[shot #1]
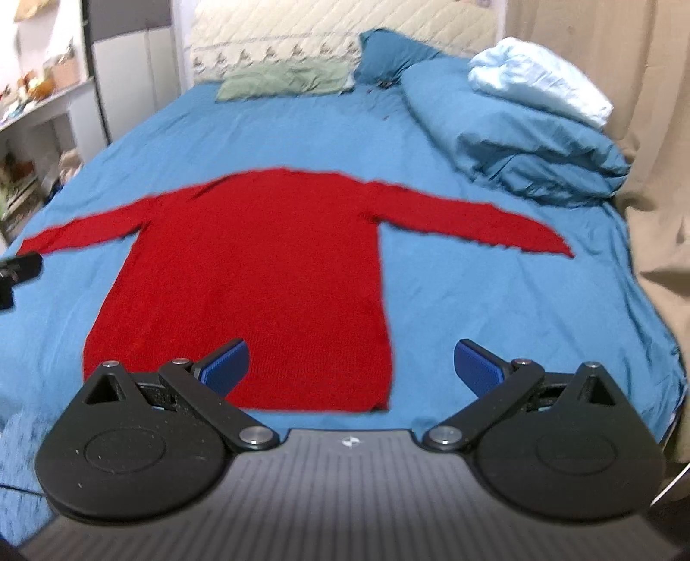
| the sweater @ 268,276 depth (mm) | 447 |
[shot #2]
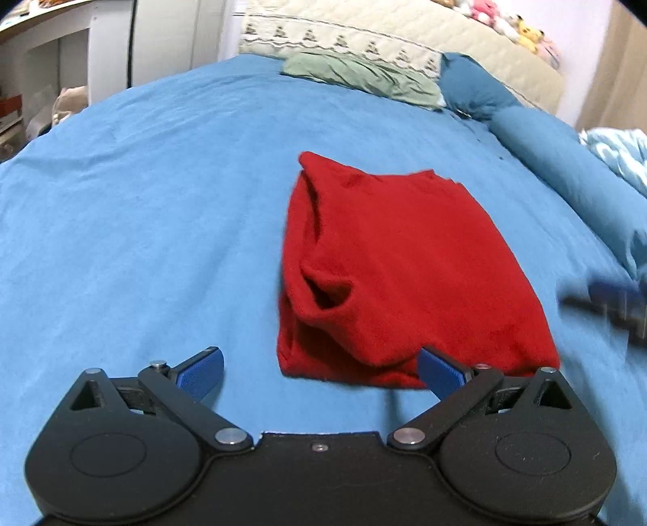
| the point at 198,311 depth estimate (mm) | 170 |
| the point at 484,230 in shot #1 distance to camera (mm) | 555 |
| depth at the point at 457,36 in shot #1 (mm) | 1400 |
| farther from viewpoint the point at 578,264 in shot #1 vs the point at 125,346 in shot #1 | point at 578,264 in shot #1 |
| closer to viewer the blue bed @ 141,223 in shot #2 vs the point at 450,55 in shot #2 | blue bed @ 141,223 in shot #2 |
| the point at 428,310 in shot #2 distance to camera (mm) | 180 |
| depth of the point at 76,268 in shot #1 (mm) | 457 |
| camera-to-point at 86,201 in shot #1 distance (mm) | 646 |
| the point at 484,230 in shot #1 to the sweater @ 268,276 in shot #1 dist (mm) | 389 |
